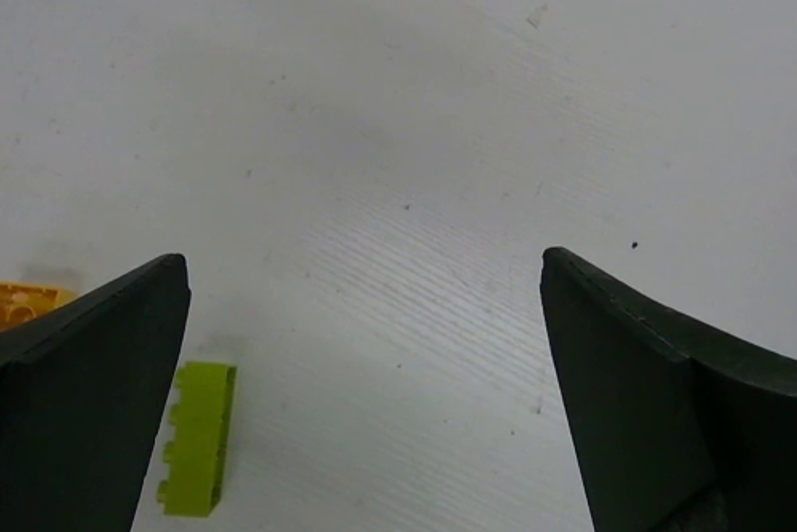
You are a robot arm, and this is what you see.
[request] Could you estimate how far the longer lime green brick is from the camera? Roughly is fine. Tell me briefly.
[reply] Close to 27 cm.
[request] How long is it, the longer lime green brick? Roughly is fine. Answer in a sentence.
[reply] I make the longer lime green brick about 6 cm.
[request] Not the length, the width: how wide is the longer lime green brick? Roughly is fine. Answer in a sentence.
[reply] That'd be about 2 cm.
